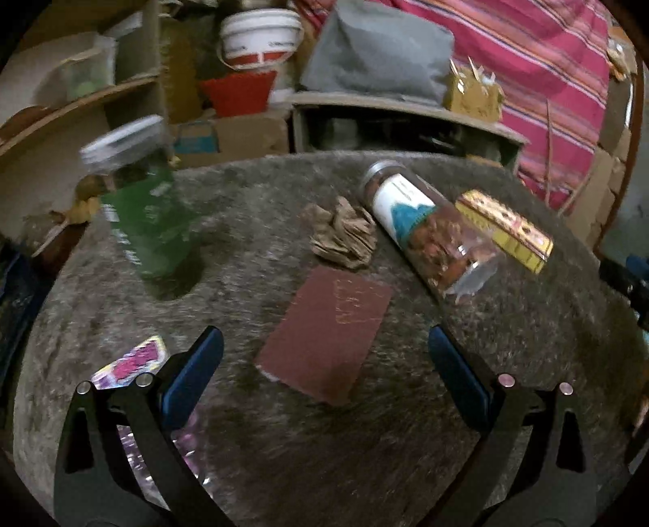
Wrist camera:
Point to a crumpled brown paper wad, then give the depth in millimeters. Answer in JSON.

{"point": [343, 236], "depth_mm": 178}

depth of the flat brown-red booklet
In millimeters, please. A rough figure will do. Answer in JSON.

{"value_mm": 139}

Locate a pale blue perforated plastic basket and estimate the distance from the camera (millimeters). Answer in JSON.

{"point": null, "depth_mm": null}

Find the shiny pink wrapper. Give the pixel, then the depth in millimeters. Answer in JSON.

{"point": [132, 363], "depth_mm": 116}

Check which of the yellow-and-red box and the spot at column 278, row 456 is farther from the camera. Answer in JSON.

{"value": "yellow-and-red box"}

